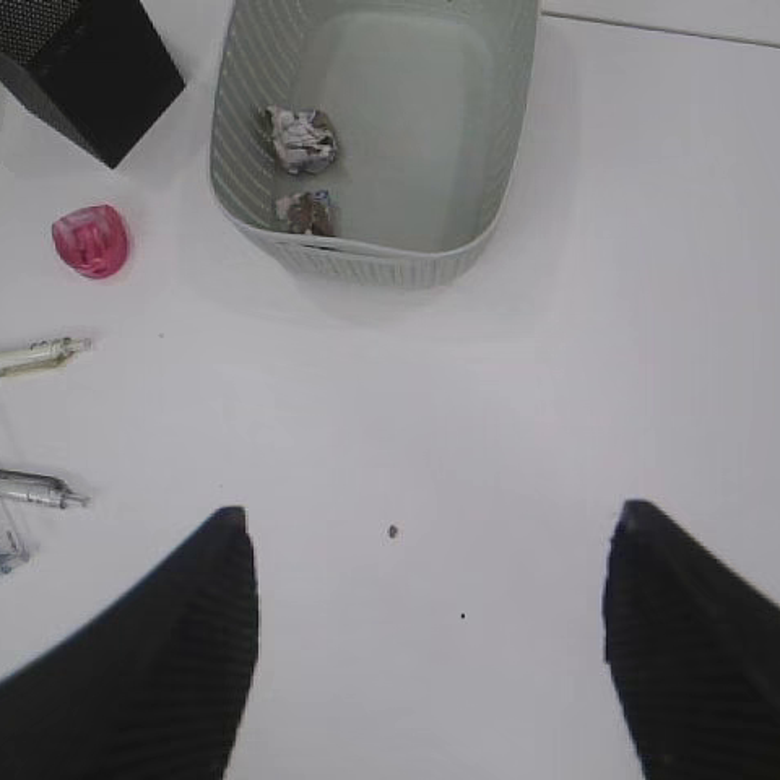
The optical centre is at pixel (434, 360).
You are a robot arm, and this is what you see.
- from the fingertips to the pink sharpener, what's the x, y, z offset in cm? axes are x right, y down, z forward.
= (-19.5, -9.2, 34.3)
